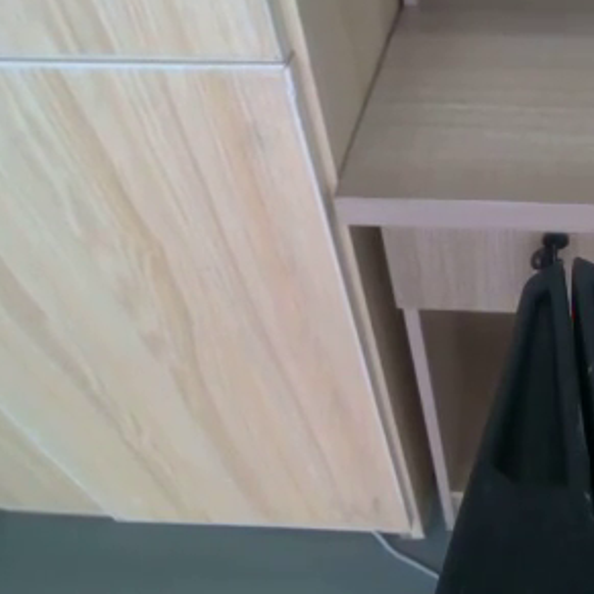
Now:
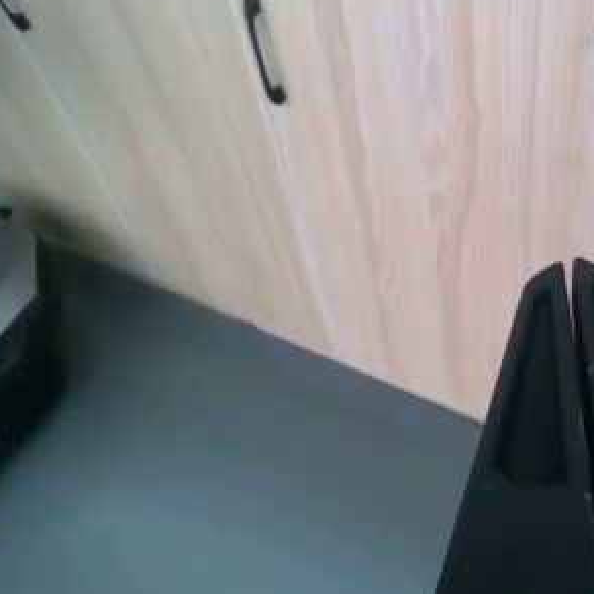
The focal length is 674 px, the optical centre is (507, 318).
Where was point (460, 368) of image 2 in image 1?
[259, 494]
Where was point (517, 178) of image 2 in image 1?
[235, 298]
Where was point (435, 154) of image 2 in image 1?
[128, 294]
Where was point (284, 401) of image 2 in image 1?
[65, 588]
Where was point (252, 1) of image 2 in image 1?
out of view
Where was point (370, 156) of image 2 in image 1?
[49, 313]
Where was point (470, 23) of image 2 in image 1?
[101, 150]
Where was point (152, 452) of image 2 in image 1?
out of view
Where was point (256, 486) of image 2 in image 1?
out of view
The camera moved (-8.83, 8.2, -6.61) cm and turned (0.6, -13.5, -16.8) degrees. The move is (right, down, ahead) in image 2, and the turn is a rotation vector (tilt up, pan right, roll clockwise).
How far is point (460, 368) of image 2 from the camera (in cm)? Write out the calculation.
Match in image 1: (259, 494)
Lens distortion: small
Without the rotation = (259, 494) rotated by (-0.6, 13.5, 16.8) degrees = (387, 438)
Parallax in x = 387 - 460 = -73 px
Pixels from centre = 387 - 507 = -120 px
Depth = (focal length * move right - pixels from centre * move ahead) / parallax = (674 * (-8.83) - (-120) * (-6.61)) / (-73) = (-5951.42 - 793.2) / (-73) = -6744.62 / (-73) = 92.4 cm
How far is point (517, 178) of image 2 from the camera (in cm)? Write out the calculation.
Match in image 1: (235, 298)
Lens distortion: small
Without the rotation = (235, 298) rotated by (-0.6, 13.5, 16.8) degrees = (420, 255)
Parallax in x = 420 - 517 = -97 px
Pixels from centre = 420 - 507 = -87 px
Depth = (focal length * move right - pixels from centre * move ahead) / parallax = (674 * (-8.83) - (-87) * (-6.61)) / (-97) = (-5951.42 - 575.07) / (-97) = -6526.49 / (-97) = 67.3 cm
